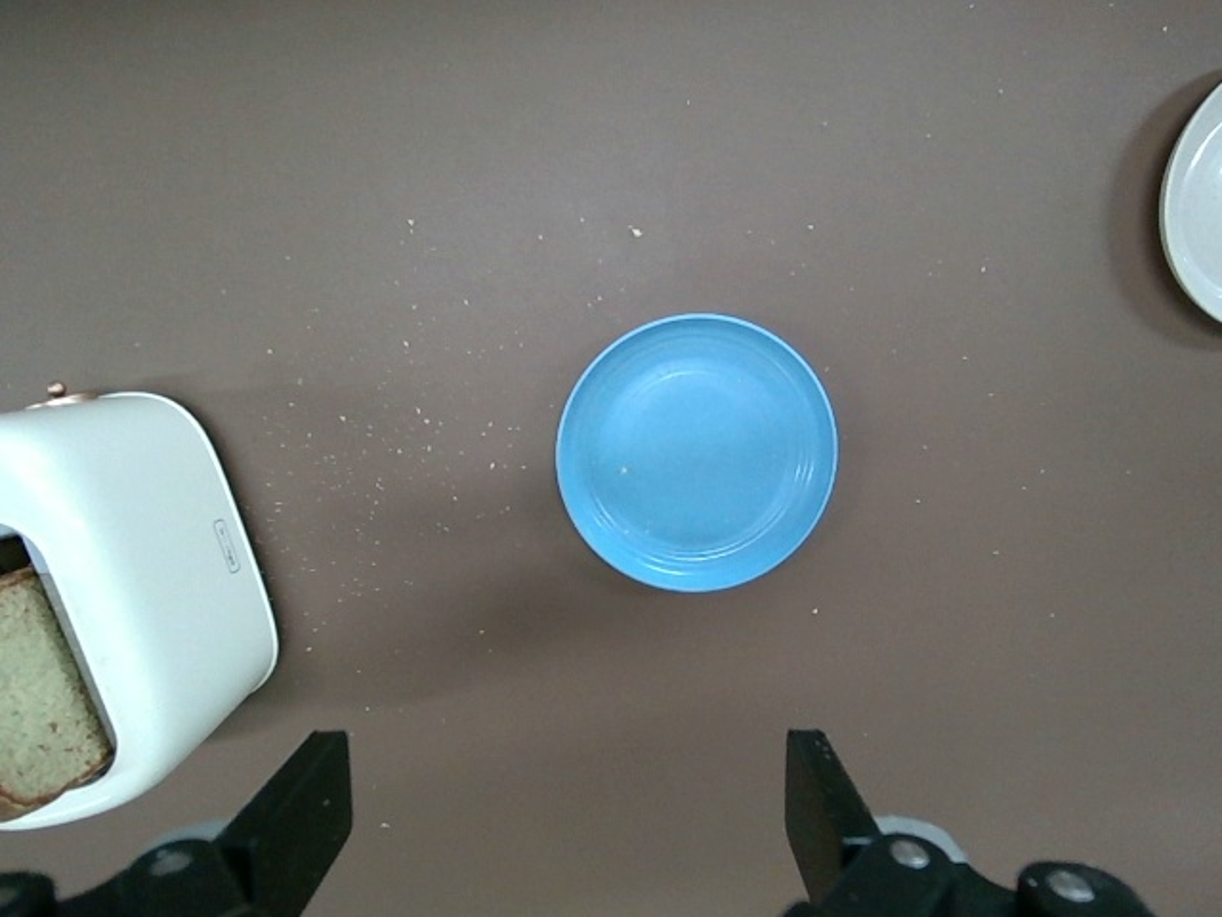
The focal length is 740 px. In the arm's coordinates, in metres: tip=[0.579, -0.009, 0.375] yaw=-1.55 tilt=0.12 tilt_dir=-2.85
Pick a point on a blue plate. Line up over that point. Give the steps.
Blue plate: at (697, 430)
Going straight down, the gripper lands at: (586, 450)
Gap right in the picture ≈ 0.080 m
Gap up in the picture ≈ 0.011 m
Picture right, in the arm's axes = (cos(yaw), sin(yaw)) = (cos(-1.55), sin(-1.55)) = (0.021, -1.000)
Picture up, in the arm's axes = (-sin(yaw), cos(yaw)) = (1.000, 0.021)
Move = gap right × picture right + gap up × picture up = 0.080 × (0.021, -1.000) + 0.011 × (1.000, 0.021) = (0.013, -0.080) m
Goal = tip + move = (0.579, -0.009) + (0.013, -0.080) = (0.592, -0.089) m
Distance to move = √(0.013² + (-0.080)²) = 0.081 m
Lined up already (within 0.02 m)? 0.081 ≥ 0.02, so no
